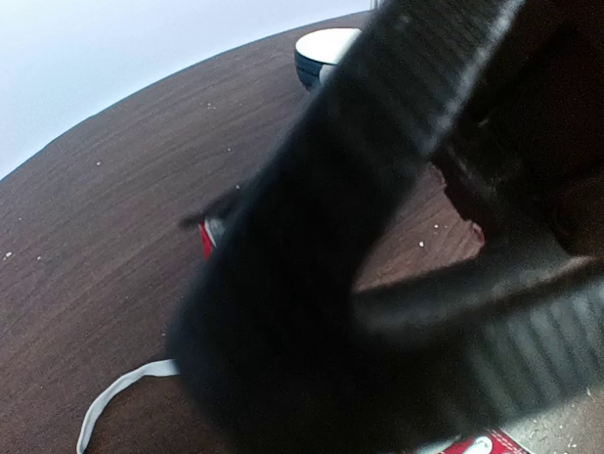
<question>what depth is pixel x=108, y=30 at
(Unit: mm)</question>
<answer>346 mm</answer>
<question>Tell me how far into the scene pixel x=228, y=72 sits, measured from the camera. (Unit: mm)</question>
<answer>413 mm</answer>
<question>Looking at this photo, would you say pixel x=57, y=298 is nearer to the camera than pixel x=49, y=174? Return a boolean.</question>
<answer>true</answer>
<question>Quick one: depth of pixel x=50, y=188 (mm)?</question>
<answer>296 mm</answer>
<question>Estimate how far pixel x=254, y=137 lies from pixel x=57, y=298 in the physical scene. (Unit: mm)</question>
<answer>230 mm</answer>
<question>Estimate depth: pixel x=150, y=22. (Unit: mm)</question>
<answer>379 mm</answer>
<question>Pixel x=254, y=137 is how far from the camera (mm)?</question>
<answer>310 mm</answer>
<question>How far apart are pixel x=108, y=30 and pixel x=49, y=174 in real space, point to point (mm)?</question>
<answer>211 mm</answer>
